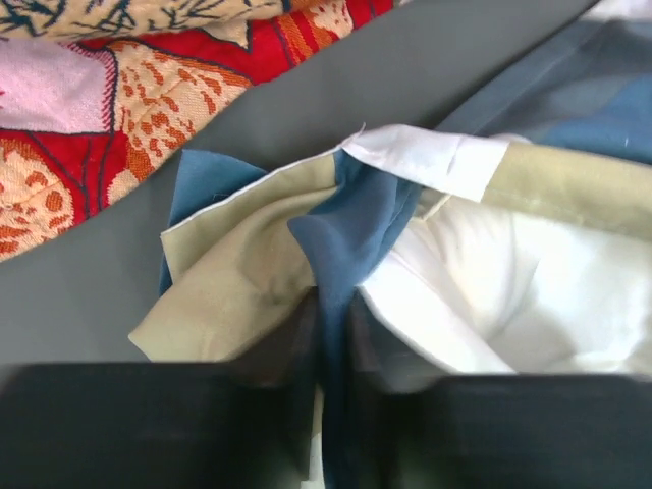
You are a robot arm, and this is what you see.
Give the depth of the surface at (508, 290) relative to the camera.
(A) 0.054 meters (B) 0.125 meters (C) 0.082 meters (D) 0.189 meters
D
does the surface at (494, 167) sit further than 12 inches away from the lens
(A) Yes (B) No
B
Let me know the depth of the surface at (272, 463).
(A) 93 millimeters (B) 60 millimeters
B
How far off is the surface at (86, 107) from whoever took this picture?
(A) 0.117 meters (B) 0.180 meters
B
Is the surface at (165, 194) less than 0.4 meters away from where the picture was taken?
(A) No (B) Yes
B
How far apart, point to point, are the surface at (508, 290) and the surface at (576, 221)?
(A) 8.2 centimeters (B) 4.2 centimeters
B
